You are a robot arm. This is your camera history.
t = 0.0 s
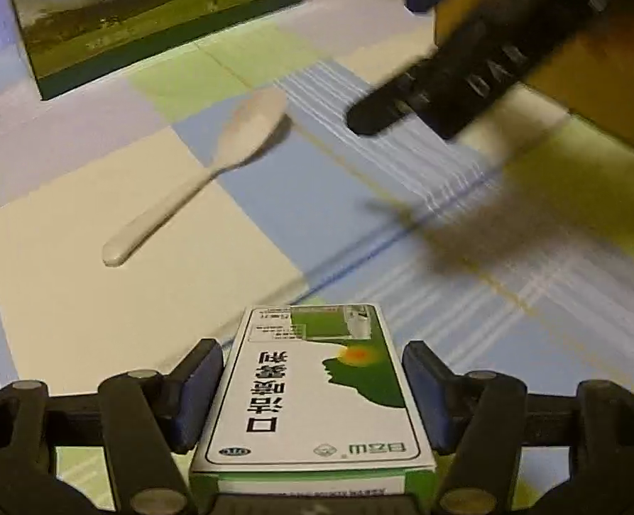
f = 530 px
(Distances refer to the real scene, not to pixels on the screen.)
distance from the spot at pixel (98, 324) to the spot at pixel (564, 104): 343 mm
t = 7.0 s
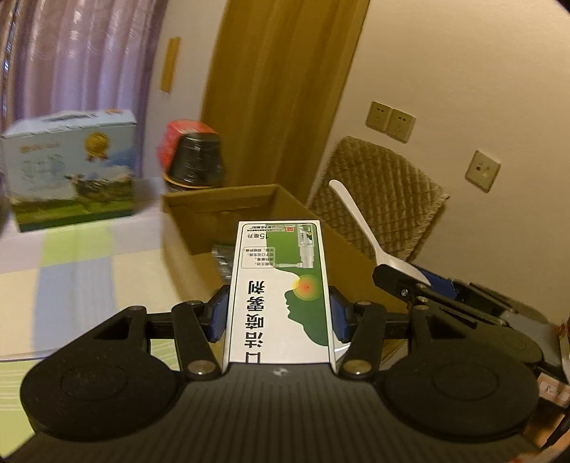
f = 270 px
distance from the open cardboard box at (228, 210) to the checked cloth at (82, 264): 275 mm
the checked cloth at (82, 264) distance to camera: 354 mm
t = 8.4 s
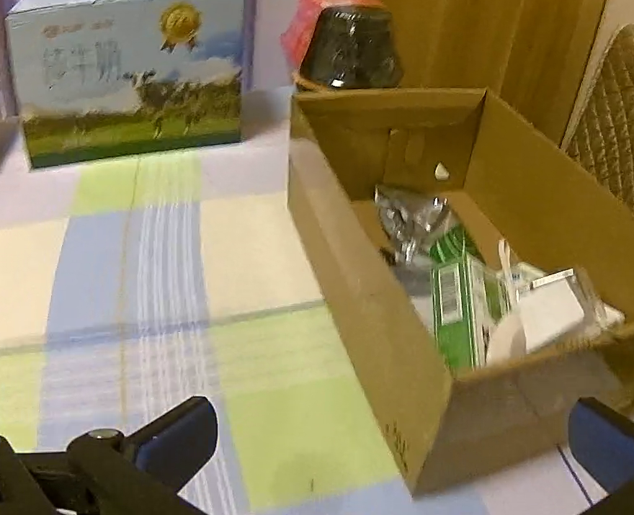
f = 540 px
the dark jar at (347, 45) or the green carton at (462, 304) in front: the green carton
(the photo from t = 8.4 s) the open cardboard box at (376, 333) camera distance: 335 mm
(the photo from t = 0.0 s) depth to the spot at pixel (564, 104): 353 mm
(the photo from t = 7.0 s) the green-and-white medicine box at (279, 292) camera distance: 133 mm
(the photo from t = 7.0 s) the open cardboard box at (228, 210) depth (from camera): 440 mm
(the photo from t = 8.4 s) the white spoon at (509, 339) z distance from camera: 319 mm
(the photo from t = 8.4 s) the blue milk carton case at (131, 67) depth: 554 mm
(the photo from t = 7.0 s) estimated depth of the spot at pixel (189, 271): 276 mm
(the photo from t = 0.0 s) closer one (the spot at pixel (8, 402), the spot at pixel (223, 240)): the spot at pixel (8, 402)
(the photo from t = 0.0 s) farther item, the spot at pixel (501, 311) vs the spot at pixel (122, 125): the spot at pixel (122, 125)
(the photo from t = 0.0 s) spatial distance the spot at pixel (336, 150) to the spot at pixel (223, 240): 96 mm
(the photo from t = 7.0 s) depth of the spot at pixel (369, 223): 794 mm
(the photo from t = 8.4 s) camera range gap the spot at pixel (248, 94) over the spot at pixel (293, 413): 401 mm
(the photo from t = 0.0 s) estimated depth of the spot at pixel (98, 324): 239 mm
